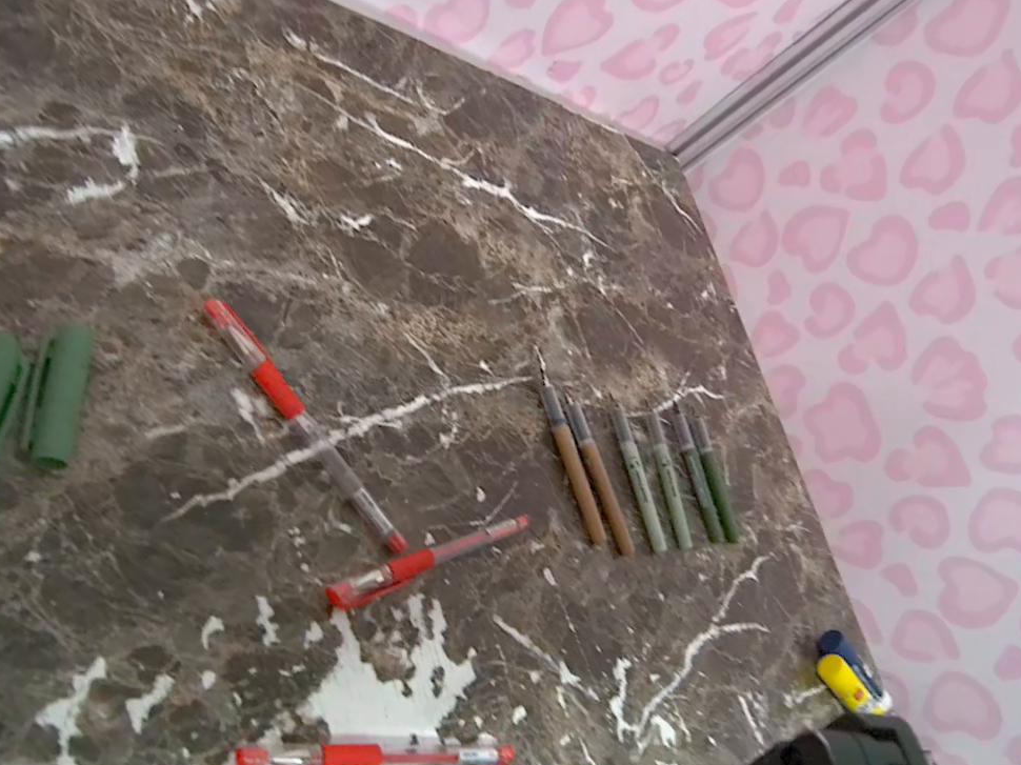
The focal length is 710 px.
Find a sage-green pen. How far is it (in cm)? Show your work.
Location: (628, 446)
Endpoints: (616, 409), (662, 552)
Size in the image = √((662 − 616)² + (552 − 409)²) = 150 px
Actual size ≈ 11.1 cm
Depth = focal length × actual size ÷ size in the image = 710 × 11.1 ÷ 150 = 52.5 cm
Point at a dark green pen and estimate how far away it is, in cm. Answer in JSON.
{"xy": [692, 459], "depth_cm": 62.8}
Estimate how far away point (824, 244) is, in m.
0.830
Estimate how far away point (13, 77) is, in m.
0.318
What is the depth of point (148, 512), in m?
0.295
